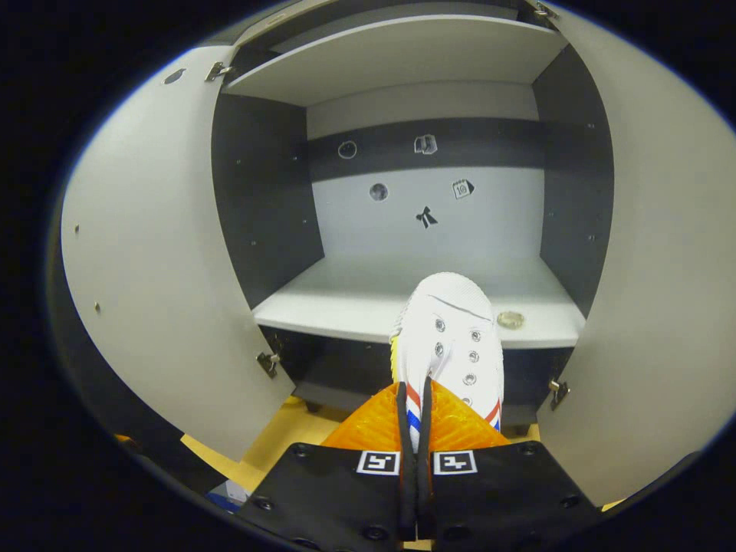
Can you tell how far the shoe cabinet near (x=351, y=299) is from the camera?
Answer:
About 37.3 centimetres
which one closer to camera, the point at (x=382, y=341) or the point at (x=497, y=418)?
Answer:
The point at (x=497, y=418)
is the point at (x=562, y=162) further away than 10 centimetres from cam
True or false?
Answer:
True
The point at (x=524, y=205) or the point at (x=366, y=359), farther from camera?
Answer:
The point at (x=366, y=359)
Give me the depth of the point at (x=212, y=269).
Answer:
About 30.6 centimetres
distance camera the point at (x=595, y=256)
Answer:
About 18.9 centimetres
